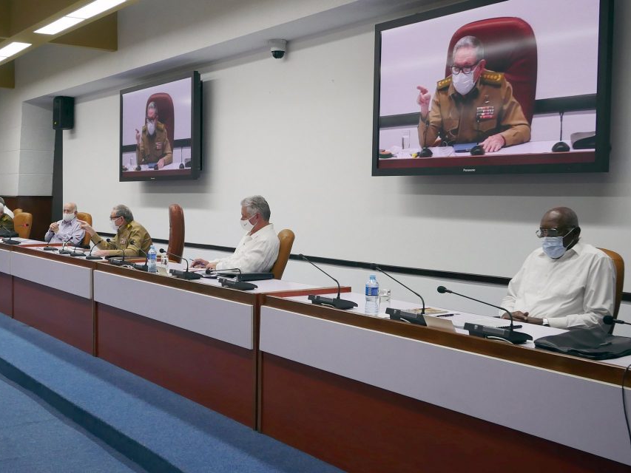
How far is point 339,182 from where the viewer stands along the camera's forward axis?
5.46 meters

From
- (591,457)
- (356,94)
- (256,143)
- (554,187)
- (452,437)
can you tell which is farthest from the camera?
(256,143)

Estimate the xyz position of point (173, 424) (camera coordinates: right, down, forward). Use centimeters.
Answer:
(-64, 85, 303)

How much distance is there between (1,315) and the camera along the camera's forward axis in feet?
19.0

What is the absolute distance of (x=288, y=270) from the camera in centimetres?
612

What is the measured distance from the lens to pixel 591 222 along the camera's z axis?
3.85 m

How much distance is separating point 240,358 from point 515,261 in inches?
78.8

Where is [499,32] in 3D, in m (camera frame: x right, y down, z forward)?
(1.10, -1.22, 4.03)

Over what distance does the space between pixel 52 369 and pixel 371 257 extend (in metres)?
2.44

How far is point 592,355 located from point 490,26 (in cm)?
271

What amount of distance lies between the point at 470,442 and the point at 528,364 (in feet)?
1.10

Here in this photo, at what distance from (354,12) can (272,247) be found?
6.62ft

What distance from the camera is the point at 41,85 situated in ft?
31.6

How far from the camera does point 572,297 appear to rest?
9.82 ft

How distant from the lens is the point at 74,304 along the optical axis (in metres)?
4.60

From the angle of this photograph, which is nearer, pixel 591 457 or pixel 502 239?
pixel 591 457

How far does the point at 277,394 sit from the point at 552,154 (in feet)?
6.94

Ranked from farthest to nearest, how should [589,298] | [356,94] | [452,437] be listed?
[356,94]
[589,298]
[452,437]

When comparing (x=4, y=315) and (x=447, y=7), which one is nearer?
(x=447, y=7)

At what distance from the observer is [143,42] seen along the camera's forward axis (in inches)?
281

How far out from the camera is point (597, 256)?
2932mm

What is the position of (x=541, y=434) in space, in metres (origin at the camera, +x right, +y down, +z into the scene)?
(0.64, 0.56, 1.92)

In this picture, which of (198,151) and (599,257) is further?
(198,151)
